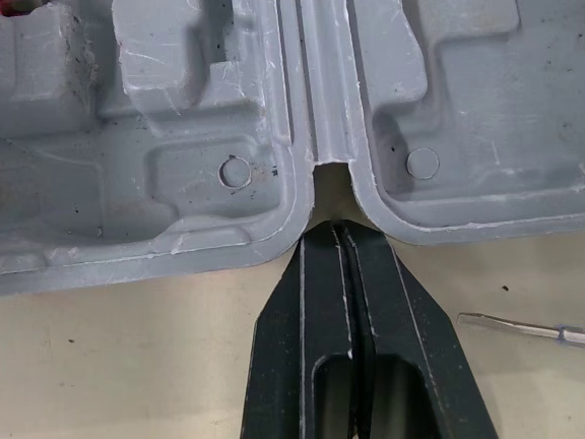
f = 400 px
<question>Straight-line distance, the slim metal rod at pixel (543, 331) to the surface at (532, 399) in m?</question>
<answer>0.017 m</answer>
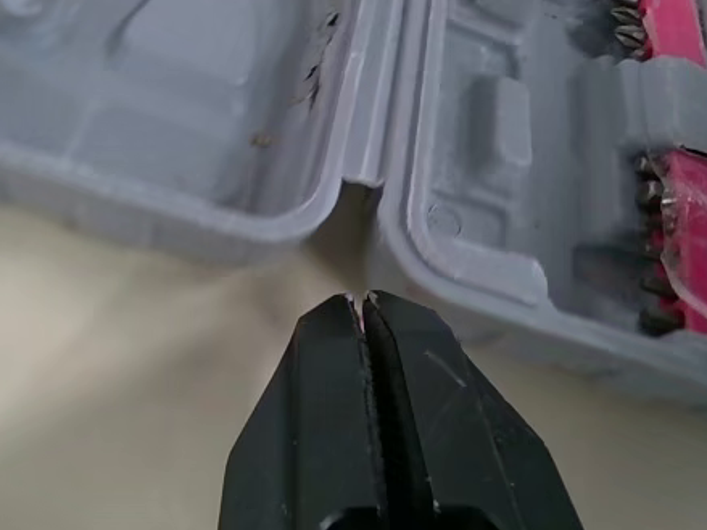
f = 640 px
<question>Straight-line distance, the surface at (258, 434) to the tool case at pixel (189, 58) in m?</question>
<answer>0.093 m</answer>
